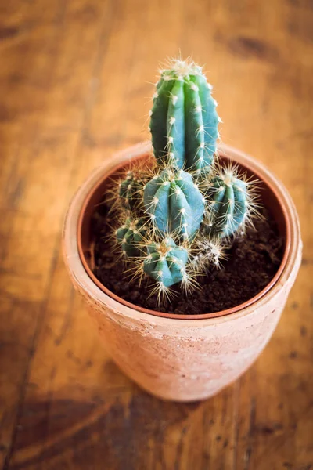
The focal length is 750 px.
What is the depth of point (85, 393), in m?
0.428
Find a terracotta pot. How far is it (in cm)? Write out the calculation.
Location: (171, 335)
Opposite edges: (66, 227), (258, 352)
Apparent size = sqrt((258 - 66)**2 + (352 - 227)**2) = 229 px
Actual size ~ 10.7 cm
Distance = focal length * actual size / apparent size = 750 * 10.7 / 229 = 35.0 cm
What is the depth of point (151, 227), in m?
0.346
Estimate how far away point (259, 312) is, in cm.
33.5
